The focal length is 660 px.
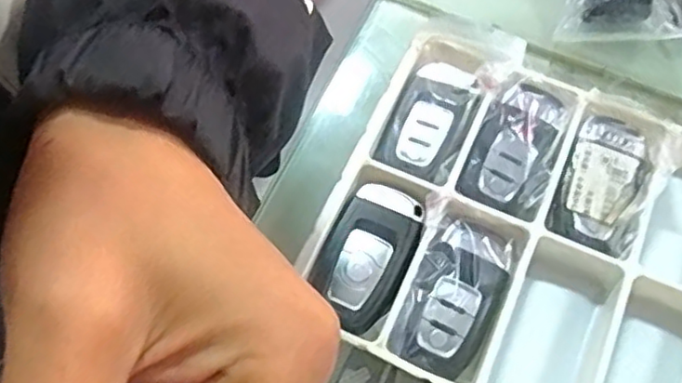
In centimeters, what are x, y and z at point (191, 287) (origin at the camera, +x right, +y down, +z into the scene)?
(-2.8, 1.8, 12.4)

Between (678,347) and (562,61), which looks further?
(562,61)

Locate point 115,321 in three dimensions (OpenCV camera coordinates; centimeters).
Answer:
(-4.0, 2.3, 11.9)

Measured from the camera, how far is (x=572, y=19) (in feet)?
1.275

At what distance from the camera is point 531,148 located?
33.5cm

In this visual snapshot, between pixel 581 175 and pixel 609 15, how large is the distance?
0.109 metres

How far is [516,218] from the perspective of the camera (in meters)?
0.318

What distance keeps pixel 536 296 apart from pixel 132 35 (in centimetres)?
23.9

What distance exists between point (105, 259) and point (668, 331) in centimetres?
28.3

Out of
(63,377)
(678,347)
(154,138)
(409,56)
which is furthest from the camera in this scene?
(409,56)

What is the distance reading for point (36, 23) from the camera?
0.579 ft

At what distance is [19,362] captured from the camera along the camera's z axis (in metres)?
0.111

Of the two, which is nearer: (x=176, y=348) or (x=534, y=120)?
(x=176, y=348)

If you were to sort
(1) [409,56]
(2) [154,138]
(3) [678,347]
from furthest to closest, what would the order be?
(1) [409,56] → (3) [678,347] → (2) [154,138]

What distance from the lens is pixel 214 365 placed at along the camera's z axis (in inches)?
4.81

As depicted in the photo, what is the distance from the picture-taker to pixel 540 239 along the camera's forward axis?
1.031 feet

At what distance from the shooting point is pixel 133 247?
12.4cm

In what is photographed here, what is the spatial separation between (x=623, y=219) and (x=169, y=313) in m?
0.261

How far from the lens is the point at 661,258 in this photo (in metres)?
0.333

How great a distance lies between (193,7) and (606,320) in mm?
242

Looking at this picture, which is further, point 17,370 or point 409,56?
point 409,56

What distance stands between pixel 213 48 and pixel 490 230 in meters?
0.193

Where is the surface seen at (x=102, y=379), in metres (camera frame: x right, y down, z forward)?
(-0.042, 0.033, 0.117)
